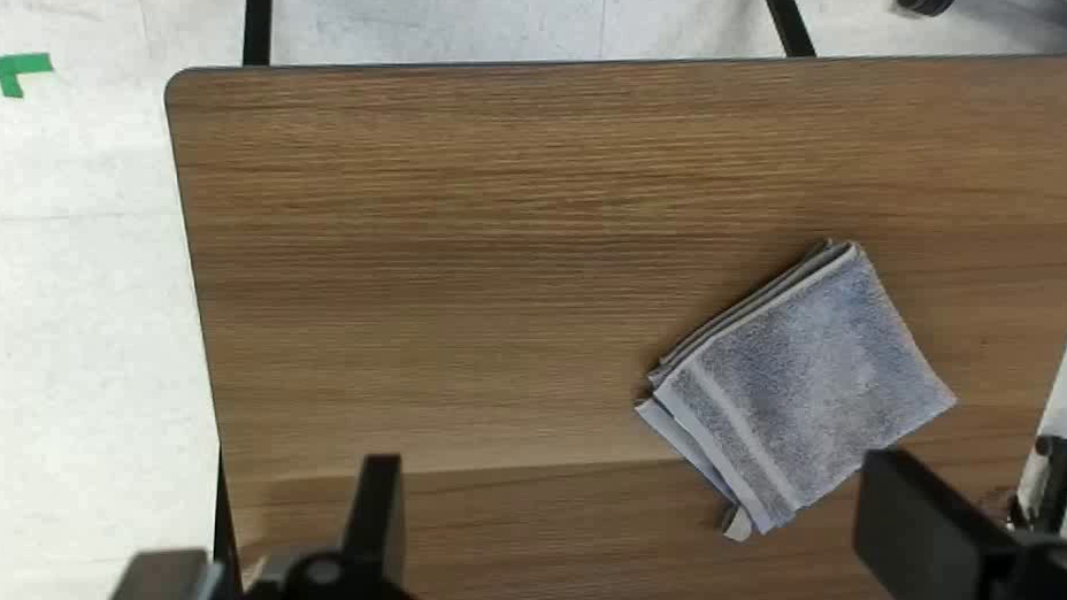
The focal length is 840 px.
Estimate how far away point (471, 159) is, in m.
0.54
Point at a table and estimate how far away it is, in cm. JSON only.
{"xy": [469, 262], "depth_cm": 56.9}
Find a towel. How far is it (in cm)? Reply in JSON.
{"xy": [807, 390], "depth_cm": 63.6}
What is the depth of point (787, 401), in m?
0.64
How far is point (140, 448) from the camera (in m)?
1.35
